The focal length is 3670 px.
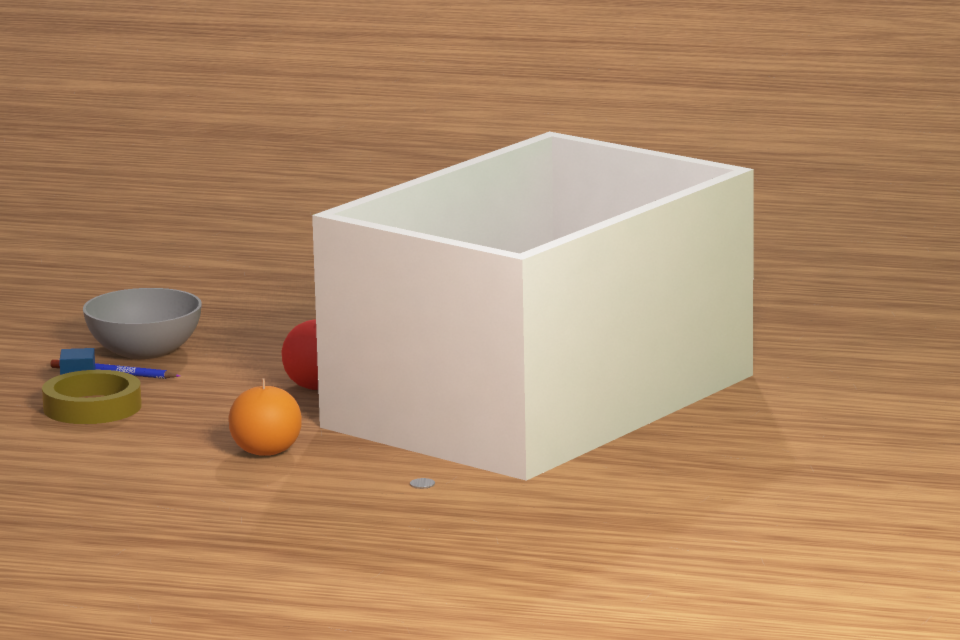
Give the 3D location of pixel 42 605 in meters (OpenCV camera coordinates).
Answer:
(-0.384, 0.251, 3.221)

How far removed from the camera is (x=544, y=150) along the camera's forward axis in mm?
3838

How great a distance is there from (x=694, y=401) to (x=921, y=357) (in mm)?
275

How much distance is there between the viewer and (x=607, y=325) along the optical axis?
355.4cm

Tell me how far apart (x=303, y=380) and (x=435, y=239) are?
1.011ft

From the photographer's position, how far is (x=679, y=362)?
366.4 cm

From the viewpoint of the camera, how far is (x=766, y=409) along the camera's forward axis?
367.4 cm

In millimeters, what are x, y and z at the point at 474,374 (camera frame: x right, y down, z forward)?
(-5, 52, 3501)

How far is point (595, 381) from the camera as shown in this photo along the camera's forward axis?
139.96 inches

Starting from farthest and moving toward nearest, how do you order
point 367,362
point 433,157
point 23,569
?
point 433,157 → point 367,362 → point 23,569

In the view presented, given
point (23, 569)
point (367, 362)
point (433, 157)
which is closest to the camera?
point (23, 569)

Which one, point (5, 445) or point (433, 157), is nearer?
point (5, 445)

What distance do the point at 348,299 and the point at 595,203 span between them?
36.7 cm

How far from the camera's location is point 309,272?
414.8cm

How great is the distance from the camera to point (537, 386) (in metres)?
3.481

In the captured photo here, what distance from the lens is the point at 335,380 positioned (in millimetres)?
3619

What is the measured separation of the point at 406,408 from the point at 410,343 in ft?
0.224

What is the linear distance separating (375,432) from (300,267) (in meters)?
0.598

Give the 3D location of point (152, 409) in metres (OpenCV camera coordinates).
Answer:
(-0.331, 0.091, 3.712)

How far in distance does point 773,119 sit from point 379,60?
2.072ft

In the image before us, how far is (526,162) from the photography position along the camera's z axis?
3817 mm

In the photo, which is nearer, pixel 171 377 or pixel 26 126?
pixel 171 377

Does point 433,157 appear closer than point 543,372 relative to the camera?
No
